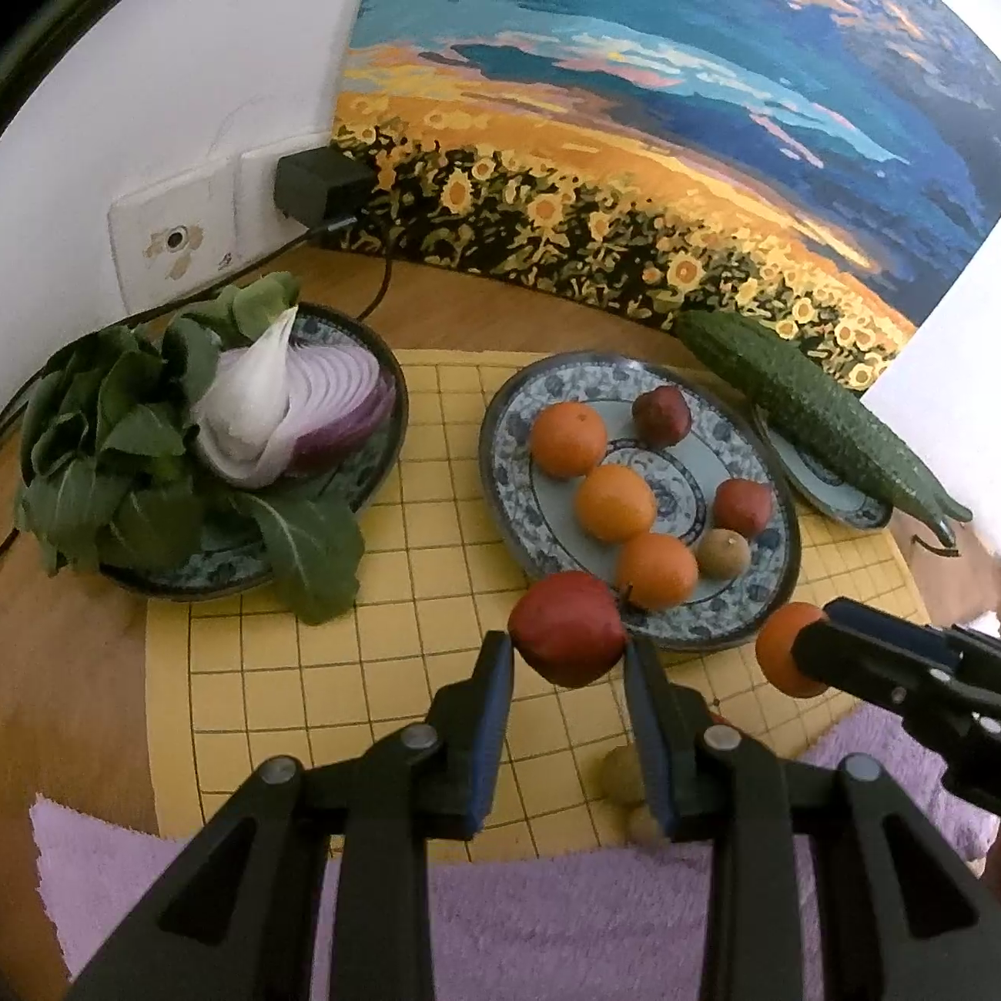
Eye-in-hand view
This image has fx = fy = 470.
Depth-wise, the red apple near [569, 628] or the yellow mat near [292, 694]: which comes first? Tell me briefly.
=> The red apple is closest.
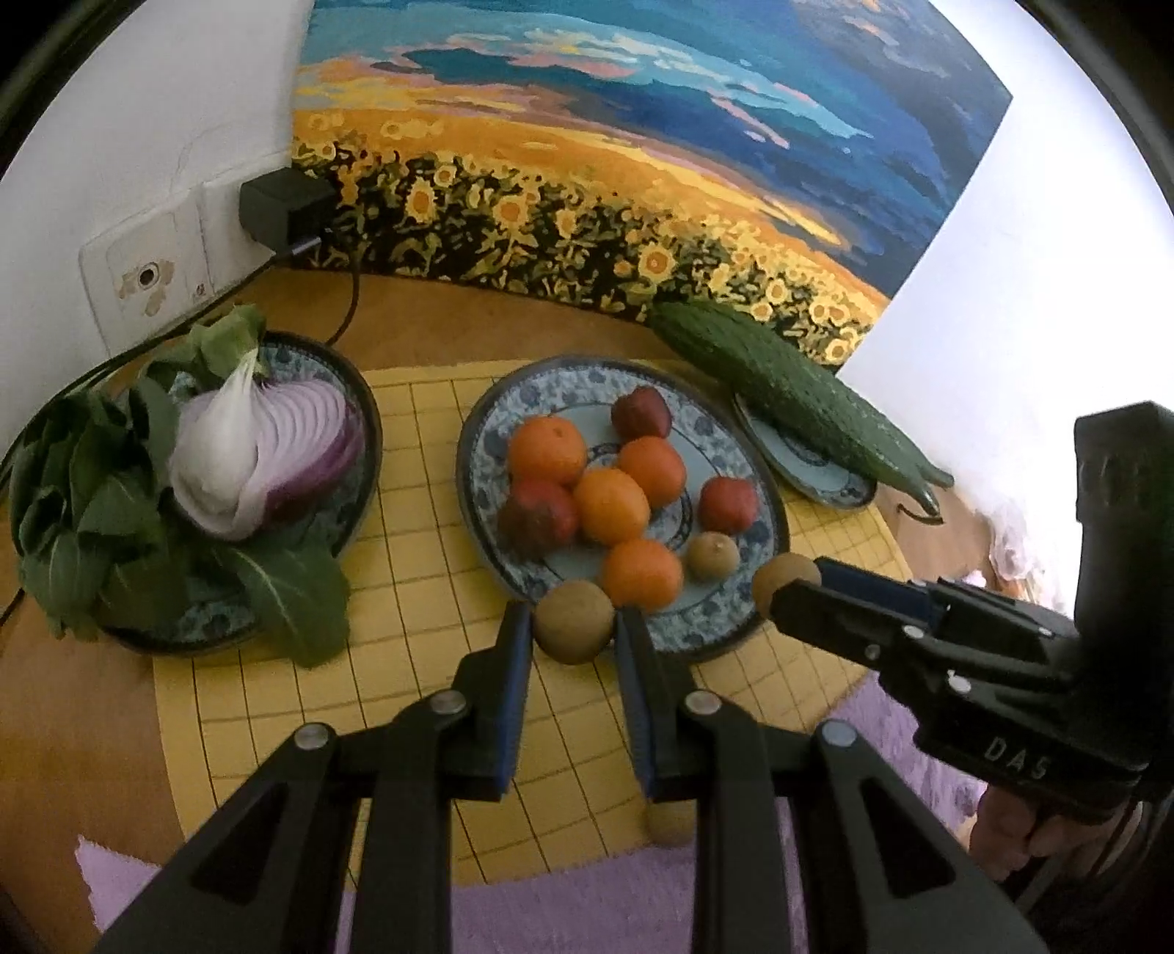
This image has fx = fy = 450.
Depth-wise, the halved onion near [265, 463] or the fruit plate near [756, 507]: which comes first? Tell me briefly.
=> The halved onion is closest.
